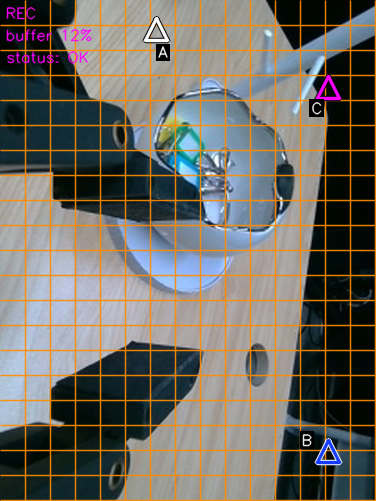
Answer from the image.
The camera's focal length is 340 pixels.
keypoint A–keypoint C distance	1015 mm.
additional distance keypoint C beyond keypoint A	810 mm.
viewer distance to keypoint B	1829 mm.
